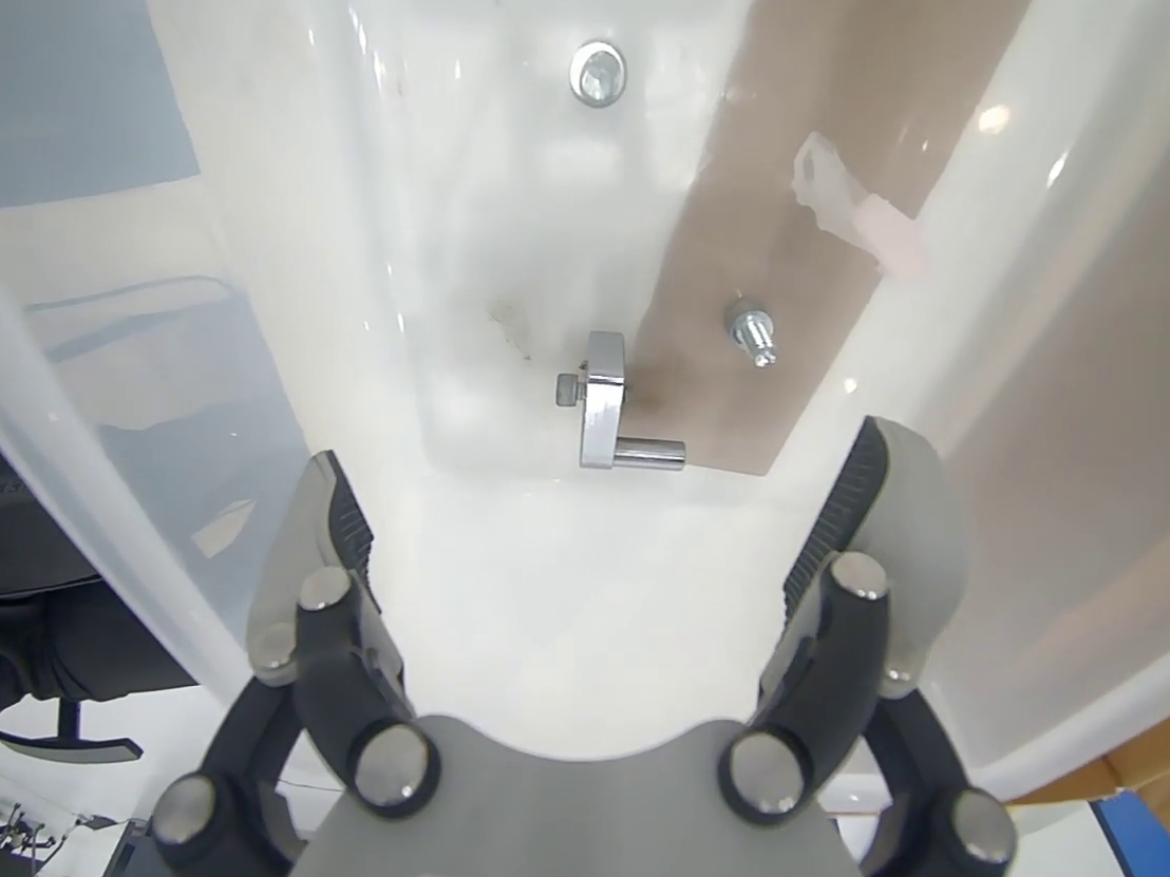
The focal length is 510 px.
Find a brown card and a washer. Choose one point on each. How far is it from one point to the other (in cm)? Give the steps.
Brown card: pixel (791, 103), depth ≈ 11.6 cm
Washer: pixel (597, 72), depth ≈ 11.2 cm
Gap in the image plane ≈ 4.5 cm
Depth gap = 11.6 - 11.2 = 0.4 cm
Total distance = √(gap in the image plane² + depth gap²) = √(4.5² + 0.4²) = 4.5 cm
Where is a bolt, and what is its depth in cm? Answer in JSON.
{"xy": [751, 330], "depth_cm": 14.3}
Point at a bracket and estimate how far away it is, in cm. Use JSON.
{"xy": [606, 398], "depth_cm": 14.5}
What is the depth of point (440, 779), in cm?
5.7
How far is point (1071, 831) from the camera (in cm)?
249.2
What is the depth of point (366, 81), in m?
0.111
